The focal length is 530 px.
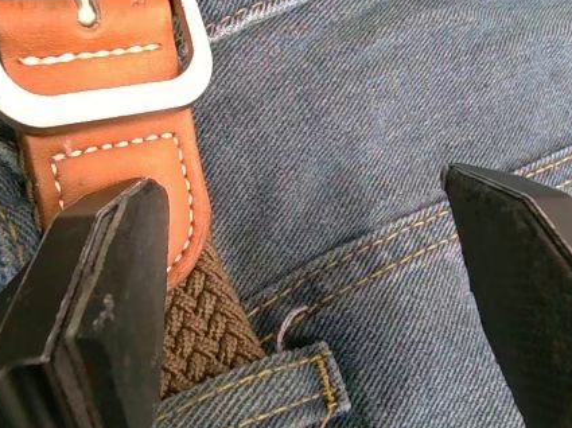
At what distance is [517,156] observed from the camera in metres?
0.145

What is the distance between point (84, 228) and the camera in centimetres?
8.0

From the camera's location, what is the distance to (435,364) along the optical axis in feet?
0.387

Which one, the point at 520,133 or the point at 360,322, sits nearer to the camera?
the point at 360,322

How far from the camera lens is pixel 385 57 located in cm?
13.6

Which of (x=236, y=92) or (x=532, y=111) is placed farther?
(x=532, y=111)

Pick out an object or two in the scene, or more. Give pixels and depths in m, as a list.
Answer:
- buckle (72, 18): 0.097 m

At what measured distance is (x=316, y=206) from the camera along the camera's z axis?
0.401 ft

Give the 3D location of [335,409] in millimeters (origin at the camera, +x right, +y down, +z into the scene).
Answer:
(9, 36, 103)

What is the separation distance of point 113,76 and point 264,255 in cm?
4.9

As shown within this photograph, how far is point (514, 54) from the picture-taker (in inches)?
5.92

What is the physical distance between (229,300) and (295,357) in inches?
0.65

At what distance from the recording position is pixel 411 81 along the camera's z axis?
13.7 centimetres

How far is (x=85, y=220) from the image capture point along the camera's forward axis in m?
0.082

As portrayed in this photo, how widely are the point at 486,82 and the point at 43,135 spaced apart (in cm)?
11.4

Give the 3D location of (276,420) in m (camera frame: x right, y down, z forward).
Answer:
(-0.002, 0.036, 0.096)

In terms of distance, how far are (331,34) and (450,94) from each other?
3.6 cm

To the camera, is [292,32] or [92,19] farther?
[292,32]
